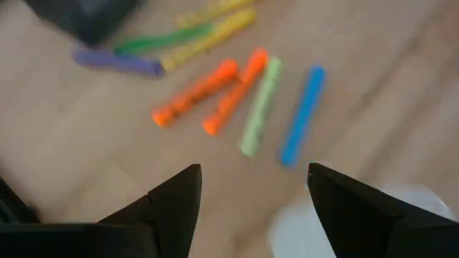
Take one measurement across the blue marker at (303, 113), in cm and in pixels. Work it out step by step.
Actual size ≈ 12.9 cm
Endpoints: (286, 165), (320, 67)
Apparent size = sqrt((320 - 286)^2 + (165 - 67)^2) = 104 px
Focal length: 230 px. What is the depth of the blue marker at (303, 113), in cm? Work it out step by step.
Distance from the camera = focal length * actual size / apparent size = 230 * 12.9 / 104 = 28.5 cm
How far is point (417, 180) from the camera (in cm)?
26.2
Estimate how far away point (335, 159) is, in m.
0.27
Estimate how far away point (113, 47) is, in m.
0.31
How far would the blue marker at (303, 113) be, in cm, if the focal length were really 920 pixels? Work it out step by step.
Distance from the camera = focal length * actual size / apparent size = 920 * 12.9 / 104 = 114.1 cm
